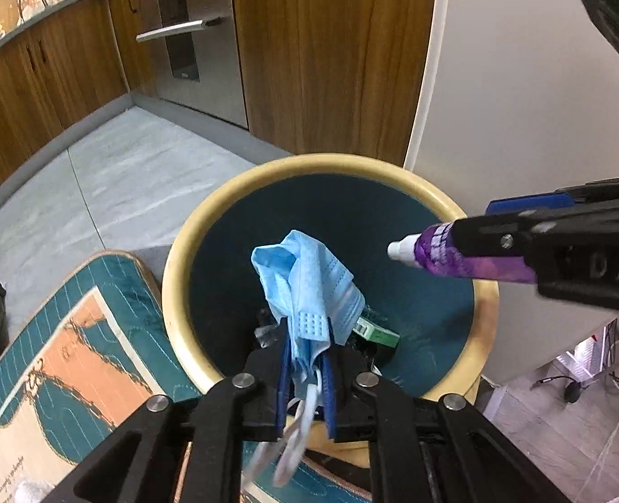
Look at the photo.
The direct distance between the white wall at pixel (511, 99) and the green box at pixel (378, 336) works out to 286mm.
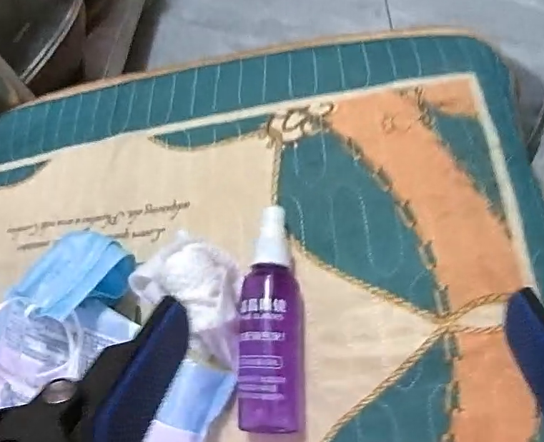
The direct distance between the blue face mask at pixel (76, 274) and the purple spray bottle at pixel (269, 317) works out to 118mm.
